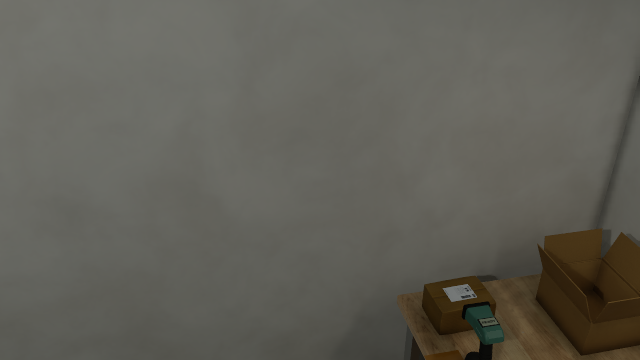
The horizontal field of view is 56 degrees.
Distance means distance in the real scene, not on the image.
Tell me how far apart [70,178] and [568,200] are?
153.4 cm

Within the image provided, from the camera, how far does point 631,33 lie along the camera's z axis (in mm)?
1747

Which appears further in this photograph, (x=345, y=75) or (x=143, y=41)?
(x=345, y=75)

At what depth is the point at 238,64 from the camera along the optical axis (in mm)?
1528

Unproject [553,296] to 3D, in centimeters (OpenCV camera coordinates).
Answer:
(67.8, 33.8, 176.4)

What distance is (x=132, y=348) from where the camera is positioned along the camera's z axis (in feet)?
6.226

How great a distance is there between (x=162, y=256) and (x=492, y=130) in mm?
1036

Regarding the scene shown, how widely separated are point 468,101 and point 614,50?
457 mm

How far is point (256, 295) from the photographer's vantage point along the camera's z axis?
1906 mm

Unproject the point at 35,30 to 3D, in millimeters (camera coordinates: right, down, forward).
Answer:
(-647, -340, 1381)

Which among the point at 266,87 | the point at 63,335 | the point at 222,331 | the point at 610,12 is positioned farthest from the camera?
the point at 222,331

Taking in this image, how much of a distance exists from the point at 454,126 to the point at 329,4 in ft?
1.737

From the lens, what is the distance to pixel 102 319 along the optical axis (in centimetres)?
181.8

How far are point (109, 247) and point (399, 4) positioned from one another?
1.028 metres

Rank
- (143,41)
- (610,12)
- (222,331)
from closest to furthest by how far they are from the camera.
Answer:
(143,41) < (610,12) < (222,331)

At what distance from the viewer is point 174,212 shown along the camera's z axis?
1694 millimetres

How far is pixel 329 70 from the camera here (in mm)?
1592

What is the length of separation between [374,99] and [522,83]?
444 mm

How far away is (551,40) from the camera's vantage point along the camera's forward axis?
1.698 m

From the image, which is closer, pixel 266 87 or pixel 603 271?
pixel 266 87

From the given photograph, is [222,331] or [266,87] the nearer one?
[266,87]

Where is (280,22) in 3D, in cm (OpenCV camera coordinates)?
(-9.8, -38.9, 150.0)

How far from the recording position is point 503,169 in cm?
188.4
